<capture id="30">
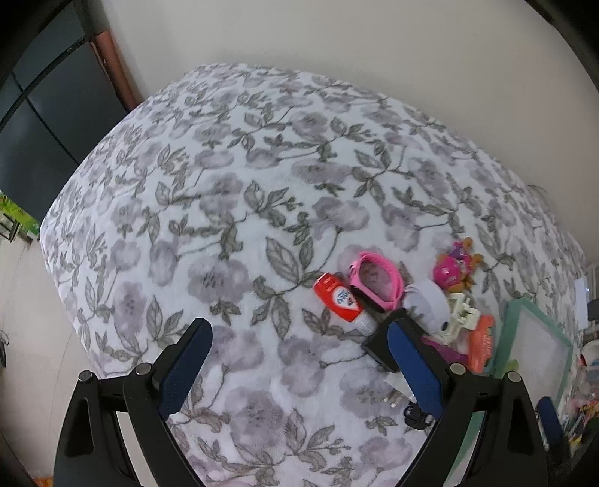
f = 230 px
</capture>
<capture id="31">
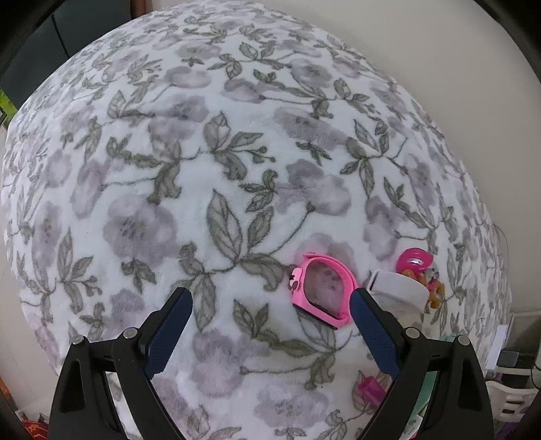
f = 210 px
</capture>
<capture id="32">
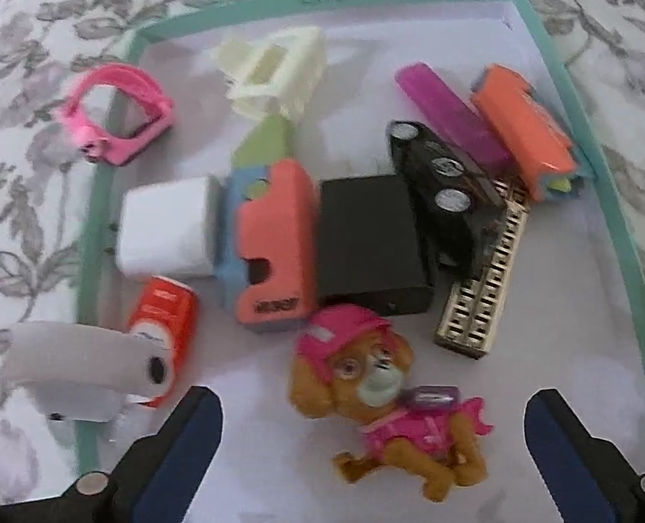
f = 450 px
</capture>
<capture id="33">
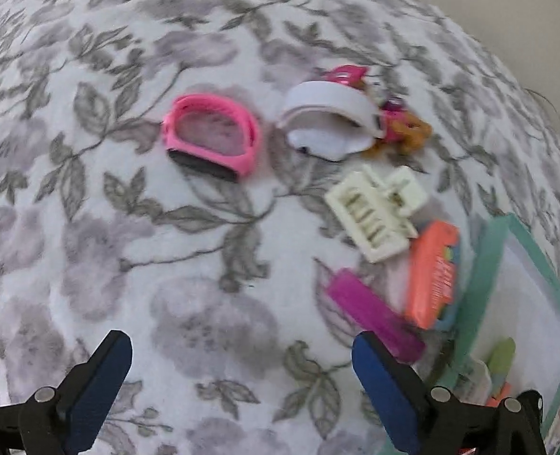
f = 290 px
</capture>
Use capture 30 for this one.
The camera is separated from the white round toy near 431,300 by 18.3cm.
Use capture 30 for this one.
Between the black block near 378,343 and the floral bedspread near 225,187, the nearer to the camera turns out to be the black block.
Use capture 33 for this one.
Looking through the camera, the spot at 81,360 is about 12.9cm away.
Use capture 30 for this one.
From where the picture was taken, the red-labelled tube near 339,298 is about 21.2cm away.
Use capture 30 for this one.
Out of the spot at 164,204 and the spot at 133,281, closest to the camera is the spot at 133,281.
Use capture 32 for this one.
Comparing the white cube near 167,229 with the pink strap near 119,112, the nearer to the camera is the white cube.
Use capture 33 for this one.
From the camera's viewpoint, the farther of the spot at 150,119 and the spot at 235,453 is the spot at 150,119.
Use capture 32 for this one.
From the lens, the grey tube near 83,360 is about 12.5cm away.
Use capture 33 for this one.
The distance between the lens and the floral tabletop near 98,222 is 15.0cm.
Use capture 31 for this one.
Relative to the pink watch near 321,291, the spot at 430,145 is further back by 7.3cm.
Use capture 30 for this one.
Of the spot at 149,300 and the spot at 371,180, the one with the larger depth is the spot at 371,180.
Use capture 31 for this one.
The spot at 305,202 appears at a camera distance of 17.5cm.
